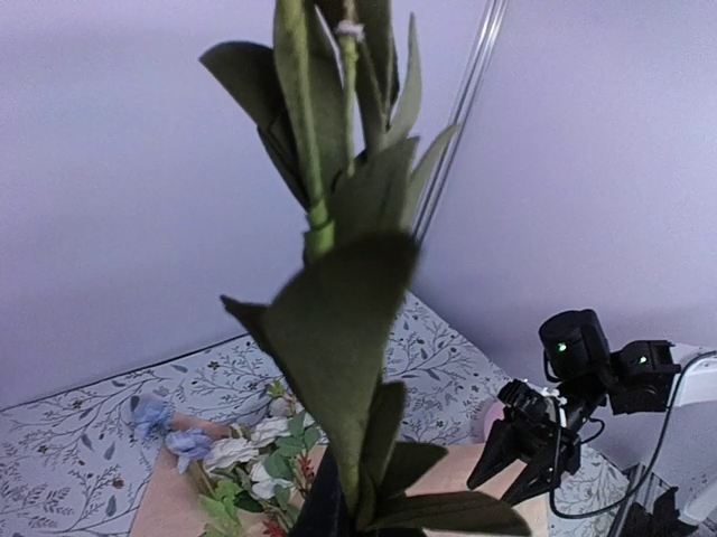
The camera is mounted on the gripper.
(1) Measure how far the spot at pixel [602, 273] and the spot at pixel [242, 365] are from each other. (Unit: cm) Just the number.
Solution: 66.1
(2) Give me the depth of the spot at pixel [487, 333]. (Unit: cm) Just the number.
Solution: 82.1
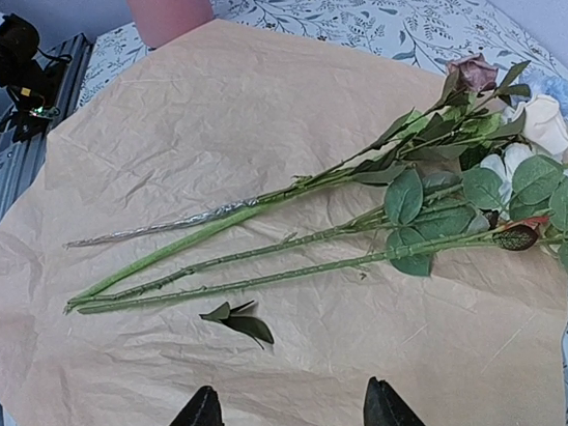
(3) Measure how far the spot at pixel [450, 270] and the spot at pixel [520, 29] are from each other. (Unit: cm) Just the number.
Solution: 45.2
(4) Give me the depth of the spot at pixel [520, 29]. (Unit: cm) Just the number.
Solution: 42.1
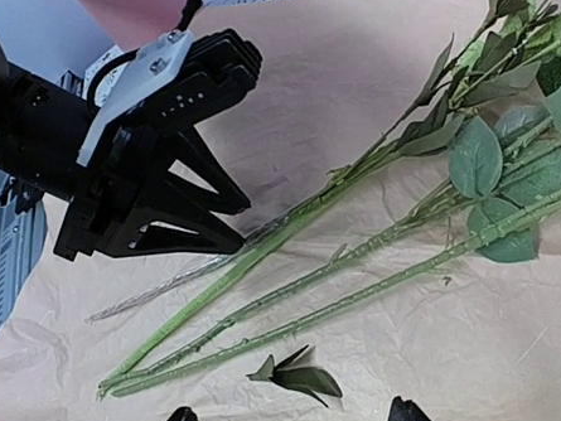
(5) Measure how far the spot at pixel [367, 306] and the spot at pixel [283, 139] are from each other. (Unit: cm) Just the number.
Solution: 15.1
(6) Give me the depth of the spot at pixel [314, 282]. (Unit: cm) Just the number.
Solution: 25.5
